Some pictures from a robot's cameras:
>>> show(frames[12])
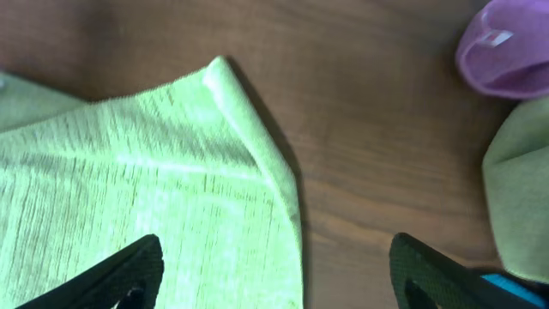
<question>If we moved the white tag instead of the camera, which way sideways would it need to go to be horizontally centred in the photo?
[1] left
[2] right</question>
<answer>1</answer>
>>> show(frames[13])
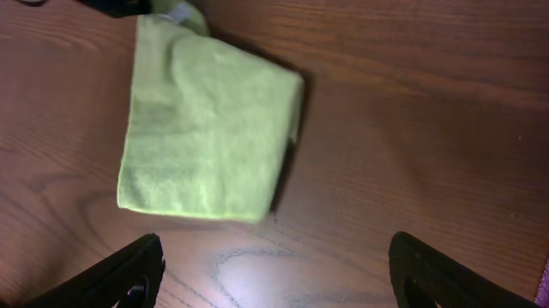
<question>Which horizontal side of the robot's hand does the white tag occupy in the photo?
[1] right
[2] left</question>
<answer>2</answer>
